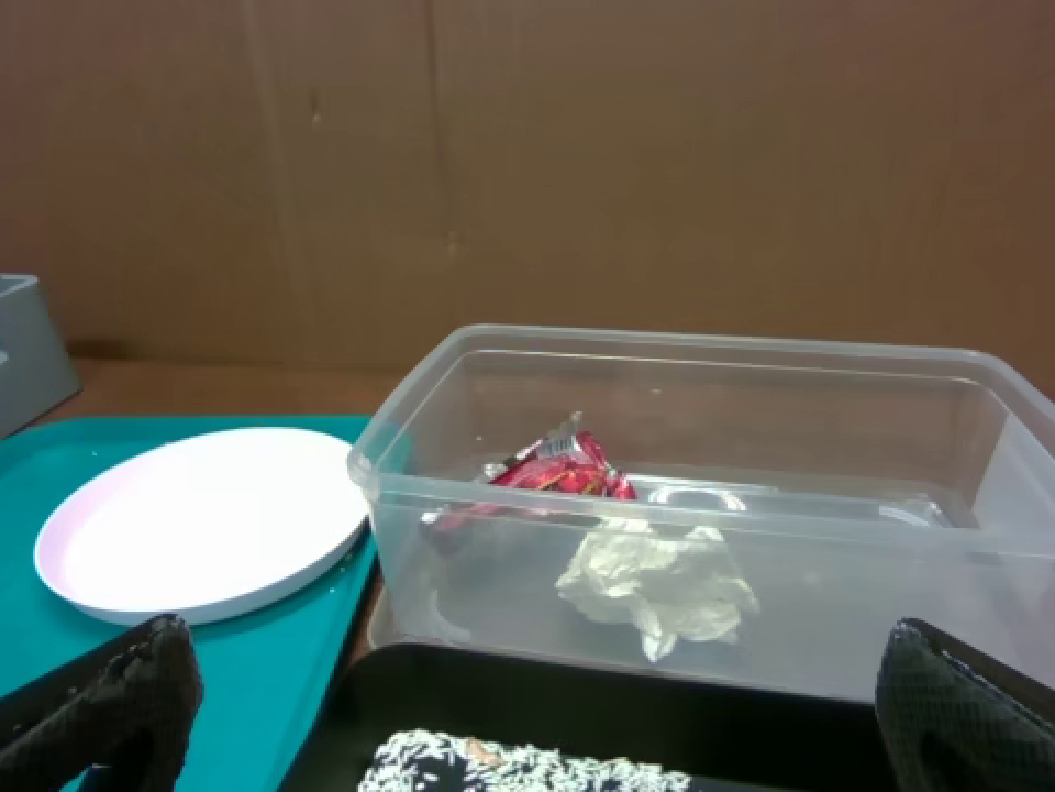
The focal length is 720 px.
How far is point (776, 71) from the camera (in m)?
0.51
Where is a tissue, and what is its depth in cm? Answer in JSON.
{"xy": [651, 581], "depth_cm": 29.6}
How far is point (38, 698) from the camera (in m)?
0.07
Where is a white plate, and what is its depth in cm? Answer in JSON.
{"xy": [220, 518], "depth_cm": 43.4}
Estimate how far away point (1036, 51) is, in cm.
47.7
